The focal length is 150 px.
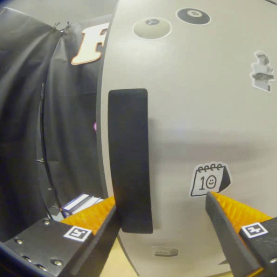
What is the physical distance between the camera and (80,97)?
65.7 cm

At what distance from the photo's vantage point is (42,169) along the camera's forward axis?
2.231ft

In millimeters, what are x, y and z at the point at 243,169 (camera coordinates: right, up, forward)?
(109, -39, 132)

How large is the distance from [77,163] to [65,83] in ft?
1.454

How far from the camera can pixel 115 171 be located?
0.374ft

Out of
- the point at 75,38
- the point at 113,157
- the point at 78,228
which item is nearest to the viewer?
the point at 78,228

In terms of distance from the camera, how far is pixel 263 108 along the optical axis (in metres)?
0.124

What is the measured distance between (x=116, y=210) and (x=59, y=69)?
2.659ft

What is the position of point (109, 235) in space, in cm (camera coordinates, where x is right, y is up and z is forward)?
(-2.5, -8.2, 9.1)

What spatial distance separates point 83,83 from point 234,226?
0.761 metres

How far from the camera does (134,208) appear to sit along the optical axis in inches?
4.59

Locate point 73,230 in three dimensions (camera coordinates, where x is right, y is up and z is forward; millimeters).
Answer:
(-46, -66, 75)

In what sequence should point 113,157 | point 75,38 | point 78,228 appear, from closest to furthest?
point 78,228, point 113,157, point 75,38

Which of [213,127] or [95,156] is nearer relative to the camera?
[213,127]

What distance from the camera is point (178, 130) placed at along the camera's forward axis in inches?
5.39

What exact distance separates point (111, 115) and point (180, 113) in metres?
0.064

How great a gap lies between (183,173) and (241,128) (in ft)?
0.259

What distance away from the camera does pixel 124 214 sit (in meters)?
0.118

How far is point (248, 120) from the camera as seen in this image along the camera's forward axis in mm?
128

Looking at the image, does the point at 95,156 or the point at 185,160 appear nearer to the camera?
the point at 185,160

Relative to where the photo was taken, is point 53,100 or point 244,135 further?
point 53,100

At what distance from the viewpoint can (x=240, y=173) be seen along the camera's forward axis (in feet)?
0.434

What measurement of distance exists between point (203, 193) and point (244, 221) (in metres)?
0.066
